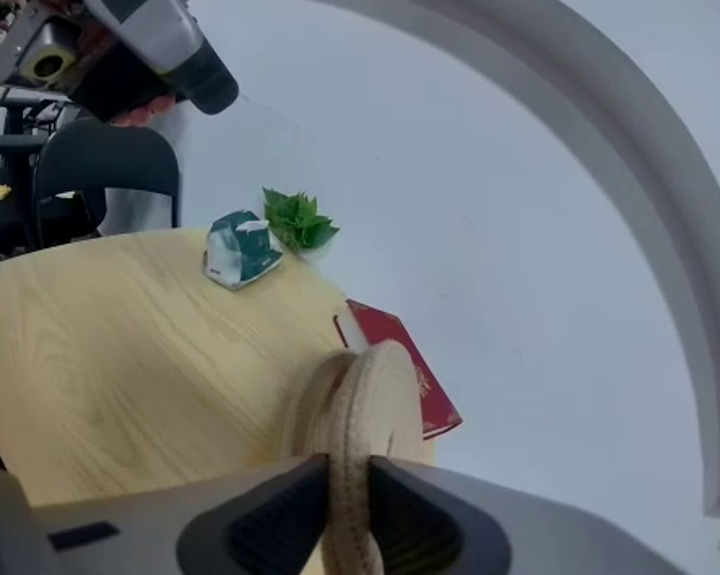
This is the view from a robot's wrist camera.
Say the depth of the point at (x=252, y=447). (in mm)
It's roughly 203mm from the lens.
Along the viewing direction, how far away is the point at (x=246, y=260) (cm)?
About 36.6cm from the camera.
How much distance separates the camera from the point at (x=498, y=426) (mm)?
It's 572mm away.
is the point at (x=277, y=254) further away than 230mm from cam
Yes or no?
yes
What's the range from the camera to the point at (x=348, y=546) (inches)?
Around 2.9in.
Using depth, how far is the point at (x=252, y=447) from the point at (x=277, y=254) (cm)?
Looks like 37.4cm.
